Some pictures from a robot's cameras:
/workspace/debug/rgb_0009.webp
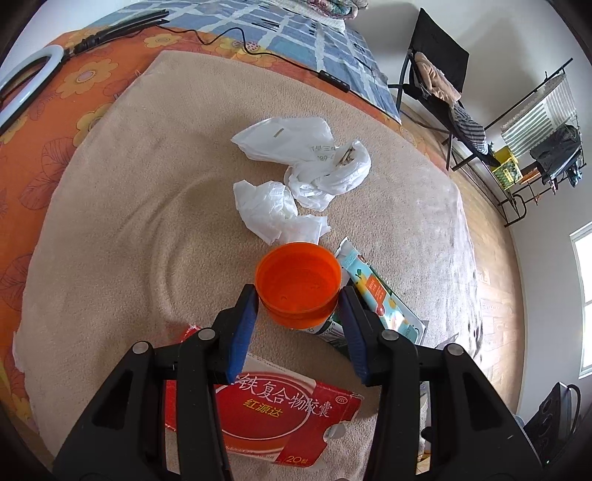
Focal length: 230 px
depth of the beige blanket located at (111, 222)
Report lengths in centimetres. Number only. 13.1
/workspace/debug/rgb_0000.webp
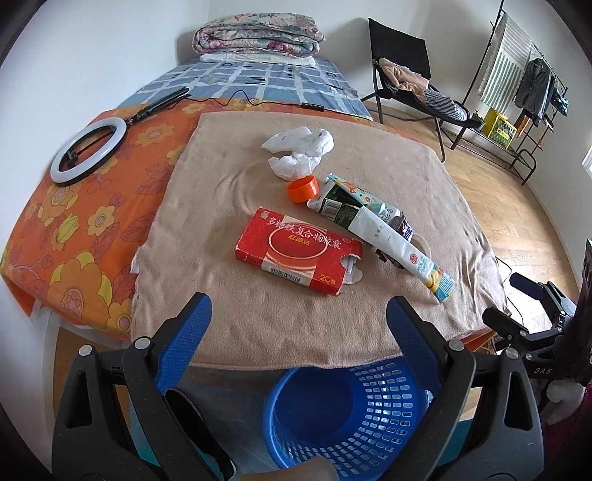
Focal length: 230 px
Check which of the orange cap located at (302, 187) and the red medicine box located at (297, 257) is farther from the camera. orange cap
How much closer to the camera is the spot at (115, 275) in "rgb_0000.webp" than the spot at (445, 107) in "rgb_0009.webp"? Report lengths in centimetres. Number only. 39.3
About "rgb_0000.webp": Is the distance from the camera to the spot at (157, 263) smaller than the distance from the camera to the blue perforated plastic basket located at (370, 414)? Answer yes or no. Yes
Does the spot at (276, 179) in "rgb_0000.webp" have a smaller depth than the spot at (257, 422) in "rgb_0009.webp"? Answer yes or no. No
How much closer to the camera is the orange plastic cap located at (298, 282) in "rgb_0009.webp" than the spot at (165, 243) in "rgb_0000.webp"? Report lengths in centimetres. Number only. 13.9
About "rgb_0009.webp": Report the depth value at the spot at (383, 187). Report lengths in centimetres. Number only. 28.6
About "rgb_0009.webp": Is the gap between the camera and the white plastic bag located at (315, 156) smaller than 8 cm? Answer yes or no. No
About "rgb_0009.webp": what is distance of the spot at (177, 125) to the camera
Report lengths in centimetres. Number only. 18.2
